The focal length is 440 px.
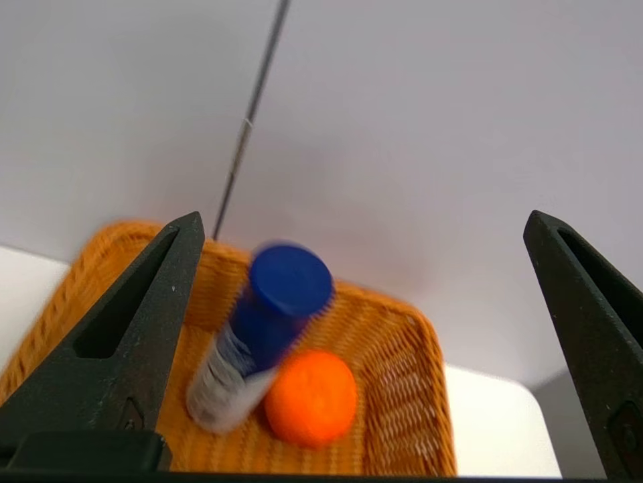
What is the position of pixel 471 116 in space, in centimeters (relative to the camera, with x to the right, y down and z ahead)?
(9.5, -7.9, 27.5)

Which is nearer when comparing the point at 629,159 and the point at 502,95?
the point at 502,95

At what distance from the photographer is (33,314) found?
36.3 cm

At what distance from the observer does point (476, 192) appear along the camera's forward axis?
1.042 ft

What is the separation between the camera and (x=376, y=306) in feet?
1.290

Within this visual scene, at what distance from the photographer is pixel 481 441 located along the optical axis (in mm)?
437

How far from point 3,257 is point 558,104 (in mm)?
457

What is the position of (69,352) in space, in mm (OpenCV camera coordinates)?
(-42, 18, 72)

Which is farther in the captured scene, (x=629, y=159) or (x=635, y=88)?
(x=629, y=159)

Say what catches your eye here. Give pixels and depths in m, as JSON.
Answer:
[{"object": "basket", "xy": [402, 375], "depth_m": 0.388}, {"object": "bottle", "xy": [268, 315], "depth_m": 0.229}, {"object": "orange", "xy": [312, 397], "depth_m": 0.316}]

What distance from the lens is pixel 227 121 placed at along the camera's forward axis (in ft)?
0.947

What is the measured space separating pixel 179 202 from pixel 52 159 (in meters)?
0.095

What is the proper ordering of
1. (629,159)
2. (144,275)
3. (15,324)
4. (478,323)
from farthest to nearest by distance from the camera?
(478,323)
(15,324)
(629,159)
(144,275)

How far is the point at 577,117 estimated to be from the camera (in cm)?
27.1

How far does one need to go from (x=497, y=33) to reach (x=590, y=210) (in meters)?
0.164

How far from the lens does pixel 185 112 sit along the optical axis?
28.6cm

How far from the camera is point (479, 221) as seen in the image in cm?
33.8

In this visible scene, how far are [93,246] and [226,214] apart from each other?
0.328 ft
